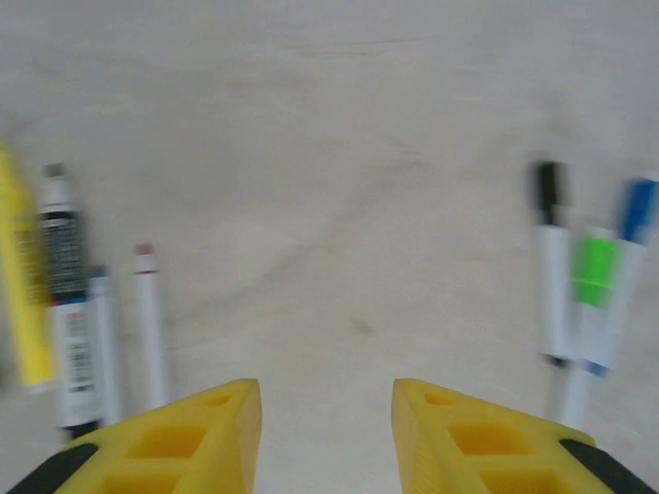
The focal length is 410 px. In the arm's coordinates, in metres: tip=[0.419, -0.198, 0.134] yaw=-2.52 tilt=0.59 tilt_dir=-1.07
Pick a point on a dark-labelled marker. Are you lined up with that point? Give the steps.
Dark-labelled marker: pixel (65, 298)
Spot straight below the gripper: (306, 346)
Offset right in the image: about -0.113 m
Offset up in the image: about 0.024 m
Image right, in the arm's axes = (cos(yaw), sin(yaw)) = (cos(-2.52), sin(-2.52)) = (-0.813, -0.582)
Image up, in the arm's axes = (-sin(yaw), cos(yaw)) = (0.582, -0.813)
Move = offset right * image right + offset up * image up = -0.113 * (-0.813, -0.582) + 0.024 * (0.582, -0.813) = (0.106, 0.046) m
Goal = tip + move = (0.419, -0.198) + (0.106, 0.046) = (0.525, -0.152) m
Distance to move = sqrt(0.106^2 + 0.046^2) = 0.116 m
Lined up (within 0.02 m)? 0.116 >= 0.02, so no
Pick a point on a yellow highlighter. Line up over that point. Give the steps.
Yellow highlighter: pixel (23, 289)
Spot straight below the gripper: (306, 346)
Offset right in the image: about -0.133 m
Offset up in the image: about 0.029 m
Image right, in the arm's axes = (cos(yaw), sin(yaw)) = (cos(-2.52), sin(-2.52)) = (-0.813, -0.582)
Image up, in the arm's axes = (-sin(yaw), cos(yaw)) = (0.582, -0.813)
Move = offset right * image right + offset up * image up = -0.133 * (-0.813, -0.582) + 0.029 * (0.582, -0.813) = (0.125, 0.054) m
Goal = tip + move = (0.419, -0.198) + (0.125, 0.054) = (0.544, -0.144) m
Distance to move = sqrt(0.125^2 + 0.054^2) = 0.136 m
Lined up before the move (within 0.02 m)? 0.136 >= 0.02, so no
